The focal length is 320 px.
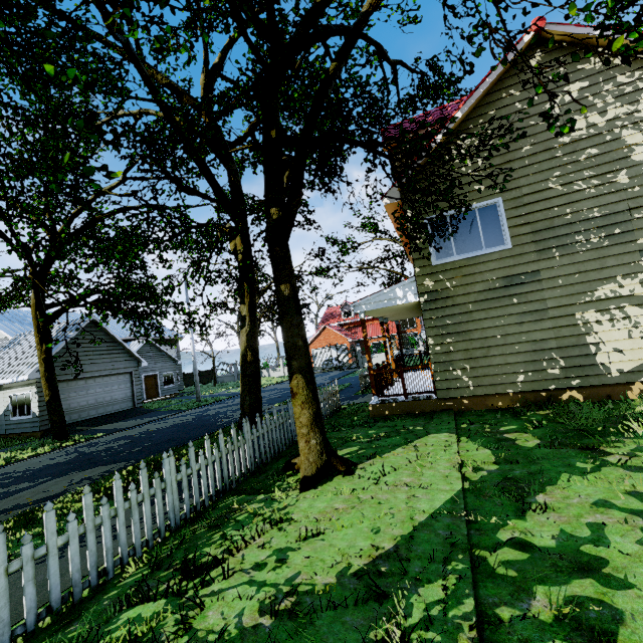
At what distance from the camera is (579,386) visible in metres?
7.85

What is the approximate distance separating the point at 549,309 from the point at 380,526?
718 cm

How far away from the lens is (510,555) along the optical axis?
9.97ft

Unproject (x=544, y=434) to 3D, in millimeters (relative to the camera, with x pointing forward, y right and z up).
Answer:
(6043, 4183, -2124)

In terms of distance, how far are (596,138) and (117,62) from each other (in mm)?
15307

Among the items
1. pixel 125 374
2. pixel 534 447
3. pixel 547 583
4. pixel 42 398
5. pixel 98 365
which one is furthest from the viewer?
pixel 125 374

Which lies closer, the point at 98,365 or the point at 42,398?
the point at 42,398

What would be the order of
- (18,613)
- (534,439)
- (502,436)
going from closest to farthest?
(18,613) < (534,439) < (502,436)

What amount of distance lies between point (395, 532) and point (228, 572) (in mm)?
1835

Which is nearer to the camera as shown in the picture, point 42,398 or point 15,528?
point 15,528

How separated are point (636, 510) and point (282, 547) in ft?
12.6

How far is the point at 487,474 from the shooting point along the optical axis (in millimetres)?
4758

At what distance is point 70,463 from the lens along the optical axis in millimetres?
10430

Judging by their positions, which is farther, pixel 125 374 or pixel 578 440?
pixel 125 374

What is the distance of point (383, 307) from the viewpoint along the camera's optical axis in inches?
384

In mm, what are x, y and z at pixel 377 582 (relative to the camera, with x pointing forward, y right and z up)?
(2916, 506, -2365)

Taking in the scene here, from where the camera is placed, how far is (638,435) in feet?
16.7

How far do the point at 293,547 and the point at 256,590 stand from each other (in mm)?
674

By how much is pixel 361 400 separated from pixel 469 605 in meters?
10.7

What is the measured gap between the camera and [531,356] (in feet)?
26.9

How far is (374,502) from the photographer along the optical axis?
439 centimetres

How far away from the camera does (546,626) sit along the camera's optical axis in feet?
7.50

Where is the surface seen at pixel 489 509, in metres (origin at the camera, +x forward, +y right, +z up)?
(3.84, 2.01, -2.25)
